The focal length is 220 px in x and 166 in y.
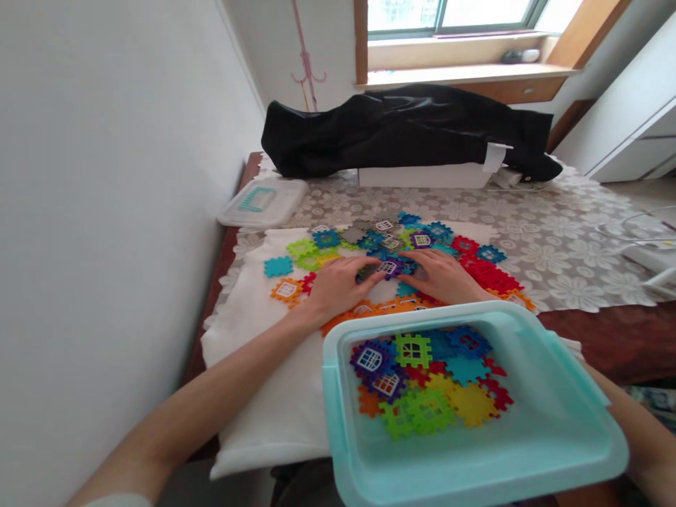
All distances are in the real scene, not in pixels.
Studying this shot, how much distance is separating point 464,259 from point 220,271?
48.9 centimetres

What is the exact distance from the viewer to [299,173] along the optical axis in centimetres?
63.2

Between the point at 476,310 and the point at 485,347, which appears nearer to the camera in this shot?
the point at 476,310

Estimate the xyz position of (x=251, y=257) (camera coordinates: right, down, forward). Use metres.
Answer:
(-0.174, 0.011, 0.471)

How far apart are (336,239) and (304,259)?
88mm

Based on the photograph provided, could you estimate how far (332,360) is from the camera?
23.1cm

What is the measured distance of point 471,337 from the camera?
0.32 meters

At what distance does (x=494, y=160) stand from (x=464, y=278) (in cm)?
38.1

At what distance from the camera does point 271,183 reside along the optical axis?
0.67 meters

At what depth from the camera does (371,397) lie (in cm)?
29.5

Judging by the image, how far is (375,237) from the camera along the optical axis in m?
0.46

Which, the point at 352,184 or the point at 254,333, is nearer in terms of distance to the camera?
the point at 254,333

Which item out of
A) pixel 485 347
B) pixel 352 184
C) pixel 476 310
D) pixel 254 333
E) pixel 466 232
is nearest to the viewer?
pixel 476 310

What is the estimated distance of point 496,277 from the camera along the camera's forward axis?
38.6cm

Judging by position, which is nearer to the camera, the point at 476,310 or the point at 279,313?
the point at 476,310

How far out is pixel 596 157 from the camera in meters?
1.55

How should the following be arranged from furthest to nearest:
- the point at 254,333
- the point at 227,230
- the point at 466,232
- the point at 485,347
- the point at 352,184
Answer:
the point at 352,184
the point at 227,230
the point at 466,232
the point at 254,333
the point at 485,347

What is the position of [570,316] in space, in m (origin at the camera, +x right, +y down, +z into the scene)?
(0.392, 0.140, 0.346)

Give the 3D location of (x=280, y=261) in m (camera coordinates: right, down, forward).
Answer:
(-0.110, 0.021, 0.449)

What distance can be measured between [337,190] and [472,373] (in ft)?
1.95

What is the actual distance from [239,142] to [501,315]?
1032 millimetres

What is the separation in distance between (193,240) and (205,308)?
202 millimetres

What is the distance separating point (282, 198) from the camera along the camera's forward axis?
2.021ft
